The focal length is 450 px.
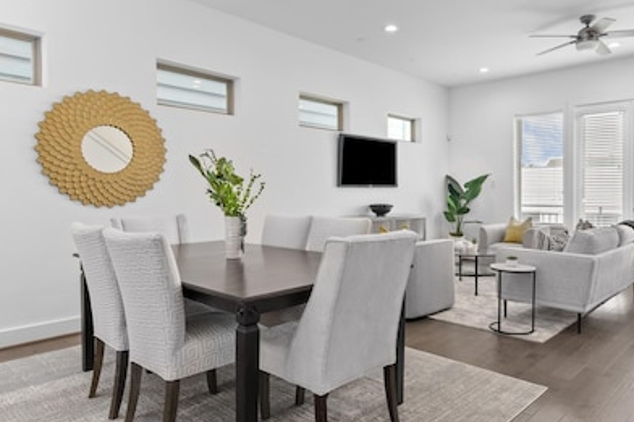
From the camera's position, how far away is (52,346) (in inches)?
149

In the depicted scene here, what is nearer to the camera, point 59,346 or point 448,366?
point 448,366

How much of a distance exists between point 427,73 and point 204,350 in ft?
19.5

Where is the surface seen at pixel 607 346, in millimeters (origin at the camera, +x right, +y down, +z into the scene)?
(2201, 1030, 3192)

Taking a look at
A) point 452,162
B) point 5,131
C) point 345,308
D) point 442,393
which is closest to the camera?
point 345,308

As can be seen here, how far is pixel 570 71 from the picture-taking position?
615cm

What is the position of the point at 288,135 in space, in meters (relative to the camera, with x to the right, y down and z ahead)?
(-0.30, -0.91, 5.44)

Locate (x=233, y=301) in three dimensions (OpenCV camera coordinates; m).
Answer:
(-0.30, 0.34, 1.83)

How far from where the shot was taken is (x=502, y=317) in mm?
3985

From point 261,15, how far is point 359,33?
1.15 meters

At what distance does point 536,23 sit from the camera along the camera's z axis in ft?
14.9

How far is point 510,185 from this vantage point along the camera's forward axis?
22.8ft

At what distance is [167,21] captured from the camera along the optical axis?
4.45 metres

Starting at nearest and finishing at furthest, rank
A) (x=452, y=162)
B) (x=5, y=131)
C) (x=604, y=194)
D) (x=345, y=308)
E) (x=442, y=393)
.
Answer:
(x=345, y=308)
(x=442, y=393)
(x=5, y=131)
(x=604, y=194)
(x=452, y=162)

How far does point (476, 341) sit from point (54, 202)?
3478mm

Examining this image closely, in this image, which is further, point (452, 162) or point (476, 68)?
point (452, 162)

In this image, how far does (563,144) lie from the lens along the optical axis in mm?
6282

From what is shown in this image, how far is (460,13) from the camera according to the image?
446cm

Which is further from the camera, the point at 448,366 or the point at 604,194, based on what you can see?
the point at 604,194

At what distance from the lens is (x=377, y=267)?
6.21 feet

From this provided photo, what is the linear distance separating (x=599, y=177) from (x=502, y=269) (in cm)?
344

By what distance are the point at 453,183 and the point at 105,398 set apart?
611 centimetres

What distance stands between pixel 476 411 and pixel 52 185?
3.51 m
